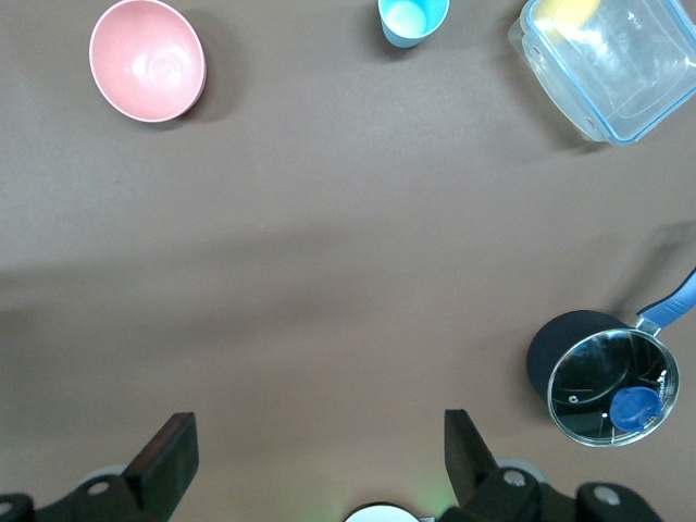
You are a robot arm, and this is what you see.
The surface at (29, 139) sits 22 inches from the camera.
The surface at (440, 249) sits 23 inches from the camera.
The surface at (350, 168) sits 22 inches from the camera.
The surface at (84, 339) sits 25 inches from the camera.
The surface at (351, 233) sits 23 inches from the camera.
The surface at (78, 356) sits 25 inches from the camera.
